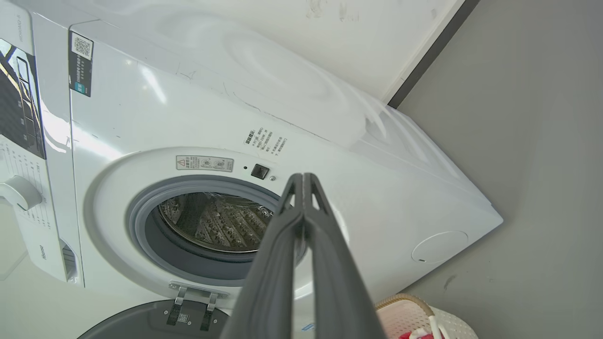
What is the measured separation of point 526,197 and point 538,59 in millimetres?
324

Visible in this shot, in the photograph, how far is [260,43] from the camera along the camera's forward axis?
1.868ft

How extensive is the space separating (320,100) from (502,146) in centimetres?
43.1

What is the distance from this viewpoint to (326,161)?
0.32m

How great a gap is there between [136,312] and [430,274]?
67.0 centimetres

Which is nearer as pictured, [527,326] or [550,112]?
[527,326]

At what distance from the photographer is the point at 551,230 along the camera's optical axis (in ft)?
1.24

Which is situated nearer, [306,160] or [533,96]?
[306,160]

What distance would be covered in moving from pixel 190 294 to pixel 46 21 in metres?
0.57

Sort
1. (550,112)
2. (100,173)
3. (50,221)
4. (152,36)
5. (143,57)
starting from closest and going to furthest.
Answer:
(143,57)
(152,36)
(100,173)
(50,221)
(550,112)

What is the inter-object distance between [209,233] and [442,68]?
3.103 ft

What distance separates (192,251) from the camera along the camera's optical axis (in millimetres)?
574

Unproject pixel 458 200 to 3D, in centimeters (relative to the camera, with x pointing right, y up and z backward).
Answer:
(27.3, -5.7, -39.5)

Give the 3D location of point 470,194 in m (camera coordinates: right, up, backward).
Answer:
(0.334, -0.054, -0.450)

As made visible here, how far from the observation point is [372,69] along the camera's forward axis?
2.756ft

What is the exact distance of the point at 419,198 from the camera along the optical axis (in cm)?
38.0

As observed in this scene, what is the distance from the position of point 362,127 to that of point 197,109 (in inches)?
11.49

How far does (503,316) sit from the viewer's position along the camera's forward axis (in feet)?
1.29

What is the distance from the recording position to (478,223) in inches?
17.07

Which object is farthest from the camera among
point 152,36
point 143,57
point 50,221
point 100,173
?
point 50,221

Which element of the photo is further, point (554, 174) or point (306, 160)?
point (554, 174)

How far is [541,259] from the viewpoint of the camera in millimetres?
376

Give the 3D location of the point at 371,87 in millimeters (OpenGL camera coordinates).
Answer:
(270, 302, -881)
